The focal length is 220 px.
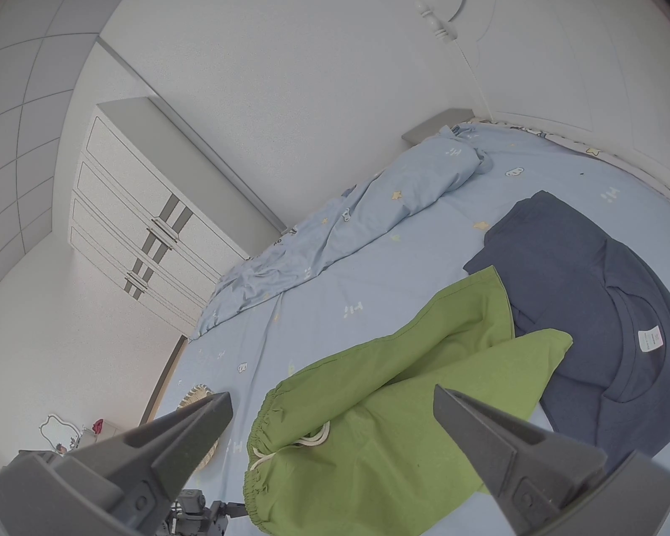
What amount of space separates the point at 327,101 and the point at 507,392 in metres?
1.634

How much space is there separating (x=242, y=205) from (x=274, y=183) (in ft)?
0.977

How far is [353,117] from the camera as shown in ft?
4.257

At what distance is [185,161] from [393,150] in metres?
1.431

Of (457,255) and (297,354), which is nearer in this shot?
(457,255)

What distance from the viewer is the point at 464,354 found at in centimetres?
26.5

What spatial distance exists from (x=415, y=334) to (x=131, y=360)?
3137 millimetres

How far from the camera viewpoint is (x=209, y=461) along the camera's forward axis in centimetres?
37.3

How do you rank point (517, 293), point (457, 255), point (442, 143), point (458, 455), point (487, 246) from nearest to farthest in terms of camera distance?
1. point (458, 455)
2. point (517, 293)
3. point (487, 246)
4. point (457, 255)
5. point (442, 143)

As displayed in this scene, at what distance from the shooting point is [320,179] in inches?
61.63

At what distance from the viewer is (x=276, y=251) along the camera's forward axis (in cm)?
102.8

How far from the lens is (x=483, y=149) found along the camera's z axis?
600 millimetres

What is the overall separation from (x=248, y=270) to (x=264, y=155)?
958mm

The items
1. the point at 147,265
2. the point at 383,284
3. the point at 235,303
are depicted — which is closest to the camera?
the point at 383,284

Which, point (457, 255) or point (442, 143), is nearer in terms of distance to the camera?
point (457, 255)

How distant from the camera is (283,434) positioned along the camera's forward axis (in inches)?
11.38

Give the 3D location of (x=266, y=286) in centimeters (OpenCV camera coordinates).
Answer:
(-27.2, 6.9, 83.0)

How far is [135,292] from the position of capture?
1646mm

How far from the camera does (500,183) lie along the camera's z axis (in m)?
0.456

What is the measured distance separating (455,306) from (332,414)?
0.247 metres

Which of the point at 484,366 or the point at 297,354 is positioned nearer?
the point at 484,366

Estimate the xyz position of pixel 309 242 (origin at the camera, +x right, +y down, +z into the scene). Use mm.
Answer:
(-92, -93, 783)

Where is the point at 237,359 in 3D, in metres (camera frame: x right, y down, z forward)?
(-0.325, 0.302, 0.643)
